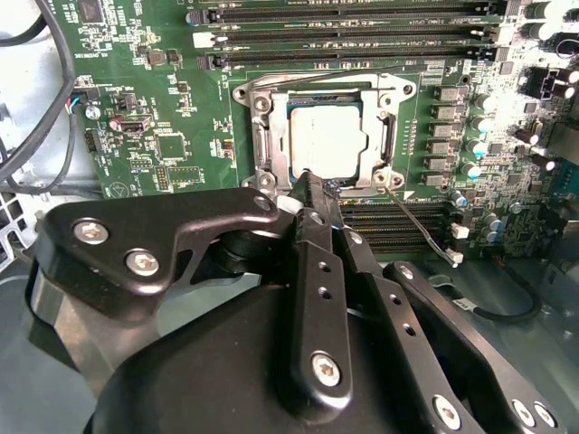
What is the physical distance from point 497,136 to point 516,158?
2.1 centimetres

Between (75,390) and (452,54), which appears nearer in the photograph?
(75,390)

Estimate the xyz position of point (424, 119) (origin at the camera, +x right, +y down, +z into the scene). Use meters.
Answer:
(0.080, -0.056, 0.209)

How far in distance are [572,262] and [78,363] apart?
248mm

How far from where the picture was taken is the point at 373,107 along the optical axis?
199 millimetres

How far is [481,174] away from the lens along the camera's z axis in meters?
0.23

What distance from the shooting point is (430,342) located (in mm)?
98

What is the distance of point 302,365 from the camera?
2.44 inches

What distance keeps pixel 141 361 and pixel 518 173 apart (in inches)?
9.56

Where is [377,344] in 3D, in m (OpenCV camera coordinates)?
(0.021, 0.030, 0.083)

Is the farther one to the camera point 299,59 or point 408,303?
point 299,59

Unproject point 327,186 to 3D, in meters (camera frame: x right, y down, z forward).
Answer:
(0.019, -0.013, 0.168)

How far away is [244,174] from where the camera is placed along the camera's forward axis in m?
0.23

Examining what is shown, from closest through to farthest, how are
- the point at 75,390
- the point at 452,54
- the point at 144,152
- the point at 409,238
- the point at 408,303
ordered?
the point at 408,303 → the point at 75,390 → the point at 452,54 → the point at 144,152 → the point at 409,238

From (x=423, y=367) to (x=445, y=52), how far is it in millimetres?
176

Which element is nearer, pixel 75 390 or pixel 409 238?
pixel 75 390

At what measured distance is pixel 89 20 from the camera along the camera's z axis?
7.27 inches

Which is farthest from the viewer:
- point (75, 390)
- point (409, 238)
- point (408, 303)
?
point (409, 238)

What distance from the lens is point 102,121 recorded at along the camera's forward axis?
21.0cm

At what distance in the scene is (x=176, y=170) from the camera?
224mm

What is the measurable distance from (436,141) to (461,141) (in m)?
0.02

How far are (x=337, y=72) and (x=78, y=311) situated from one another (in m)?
0.17

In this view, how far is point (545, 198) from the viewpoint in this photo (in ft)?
0.76
